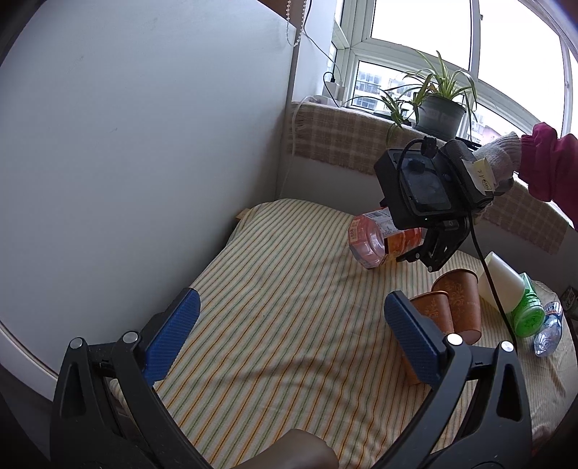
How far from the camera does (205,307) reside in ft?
0.727

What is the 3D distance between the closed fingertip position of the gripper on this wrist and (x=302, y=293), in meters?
0.134

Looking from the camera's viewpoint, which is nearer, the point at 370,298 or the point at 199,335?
the point at 199,335

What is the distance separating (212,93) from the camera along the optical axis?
0.828 ft

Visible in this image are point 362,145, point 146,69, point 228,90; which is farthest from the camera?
point 362,145

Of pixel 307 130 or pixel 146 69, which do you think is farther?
pixel 307 130

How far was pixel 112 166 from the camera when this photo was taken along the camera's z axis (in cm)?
16.0

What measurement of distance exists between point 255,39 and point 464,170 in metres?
0.367

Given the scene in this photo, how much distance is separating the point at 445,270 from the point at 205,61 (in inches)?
19.37

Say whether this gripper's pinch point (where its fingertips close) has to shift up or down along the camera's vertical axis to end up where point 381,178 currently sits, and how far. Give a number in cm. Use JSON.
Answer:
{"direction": "up", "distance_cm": 8.6}

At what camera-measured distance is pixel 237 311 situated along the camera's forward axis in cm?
22.3

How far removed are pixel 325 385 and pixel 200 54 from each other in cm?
38.6

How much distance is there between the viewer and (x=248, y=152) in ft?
1.311

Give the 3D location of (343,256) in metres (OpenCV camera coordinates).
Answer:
(0.079, 0.040, 0.320)

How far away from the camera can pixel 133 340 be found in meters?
0.061

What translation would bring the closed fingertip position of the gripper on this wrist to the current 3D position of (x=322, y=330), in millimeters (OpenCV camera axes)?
(34, 71, 84)

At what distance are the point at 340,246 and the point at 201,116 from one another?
279 mm

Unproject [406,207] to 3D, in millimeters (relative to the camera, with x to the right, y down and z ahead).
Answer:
(106, -19, 184)

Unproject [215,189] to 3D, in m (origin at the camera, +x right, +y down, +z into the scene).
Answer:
(-0.121, -0.063, 0.344)

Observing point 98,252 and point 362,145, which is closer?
point 98,252

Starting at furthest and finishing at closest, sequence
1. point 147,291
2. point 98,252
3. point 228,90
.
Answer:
1. point 228,90
2. point 147,291
3. point 98,252

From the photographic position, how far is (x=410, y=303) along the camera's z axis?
0.087 m

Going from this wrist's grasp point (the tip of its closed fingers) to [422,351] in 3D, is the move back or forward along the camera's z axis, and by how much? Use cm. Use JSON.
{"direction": "back", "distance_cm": 6.6}

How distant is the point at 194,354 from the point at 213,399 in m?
0.049

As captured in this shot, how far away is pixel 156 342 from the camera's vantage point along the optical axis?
6.5 centimetres

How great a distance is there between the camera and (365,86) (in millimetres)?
990

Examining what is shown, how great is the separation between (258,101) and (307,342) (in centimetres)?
39.5
